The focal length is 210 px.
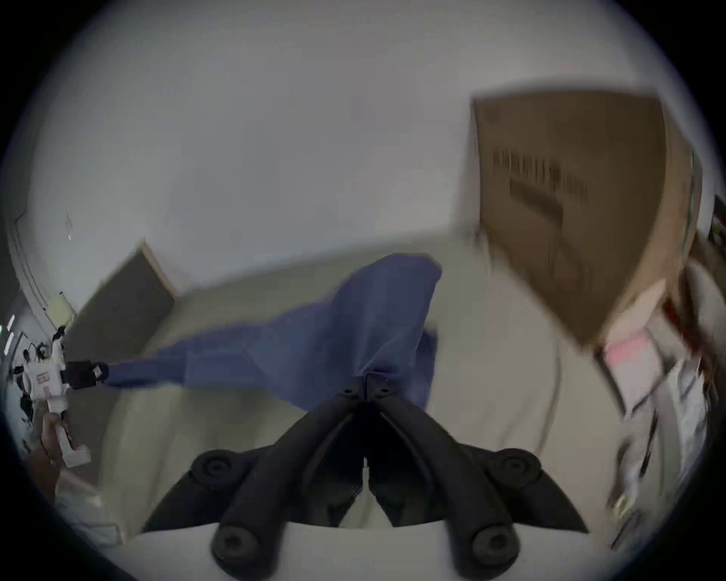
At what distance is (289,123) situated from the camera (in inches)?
19.60

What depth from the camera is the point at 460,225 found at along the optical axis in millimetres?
728

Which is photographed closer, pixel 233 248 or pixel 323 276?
pixel 323 276

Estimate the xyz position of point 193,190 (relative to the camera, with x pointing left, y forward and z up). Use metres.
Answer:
(0.645, 0.592, 0.384)

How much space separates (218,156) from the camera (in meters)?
0.531

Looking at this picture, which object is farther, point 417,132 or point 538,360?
point 417,132

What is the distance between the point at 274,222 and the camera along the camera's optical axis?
713mm

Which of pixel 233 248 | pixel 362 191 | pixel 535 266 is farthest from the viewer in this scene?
pixel 233 248

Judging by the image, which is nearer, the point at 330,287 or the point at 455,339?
the point at 455,339

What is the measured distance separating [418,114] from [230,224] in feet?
2.492

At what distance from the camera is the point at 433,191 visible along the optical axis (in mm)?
652

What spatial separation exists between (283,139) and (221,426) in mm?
774

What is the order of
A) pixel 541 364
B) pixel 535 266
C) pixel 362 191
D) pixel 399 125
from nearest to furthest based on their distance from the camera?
1. pixel 541 364
2. pixel 535 266
3. pixel 399 125
4. pixel 362 191

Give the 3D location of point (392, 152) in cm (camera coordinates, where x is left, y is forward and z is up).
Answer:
(-9.2, 57.0, 42.7)

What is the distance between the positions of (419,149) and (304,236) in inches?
19.51

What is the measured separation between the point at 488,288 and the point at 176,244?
47.80 inches

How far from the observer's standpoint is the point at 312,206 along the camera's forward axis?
0.682 m

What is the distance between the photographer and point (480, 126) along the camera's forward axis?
0.472 m

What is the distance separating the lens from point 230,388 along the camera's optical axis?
39.1 cm

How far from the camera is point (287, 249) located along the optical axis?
0.787 metres

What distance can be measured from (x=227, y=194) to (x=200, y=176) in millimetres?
142

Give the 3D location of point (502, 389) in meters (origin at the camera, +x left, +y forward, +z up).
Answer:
(-0.225, 0.276, -0.159)

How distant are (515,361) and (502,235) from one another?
1.402 feet
